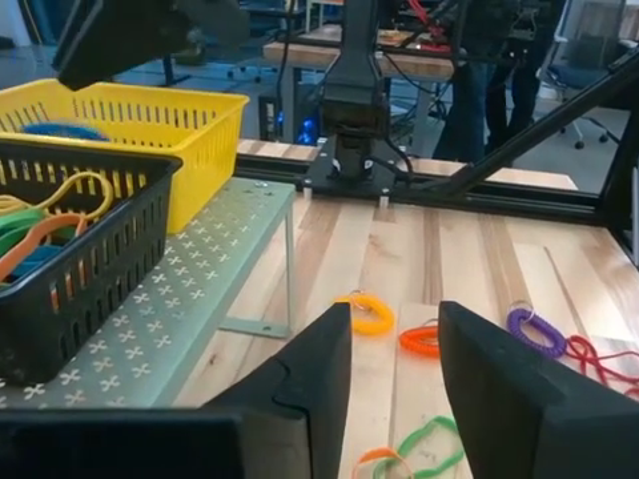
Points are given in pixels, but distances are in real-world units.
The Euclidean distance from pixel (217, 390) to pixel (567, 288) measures 0.375 meters.
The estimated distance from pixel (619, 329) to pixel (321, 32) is 2.175 meters.
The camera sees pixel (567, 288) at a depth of 0.451 meters.
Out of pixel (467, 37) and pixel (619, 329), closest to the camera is pixel (619, 329).
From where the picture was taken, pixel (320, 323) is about 0.091 meters away.
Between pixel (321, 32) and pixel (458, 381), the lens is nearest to pixel (458, 381).
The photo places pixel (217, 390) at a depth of 0.336 meters.
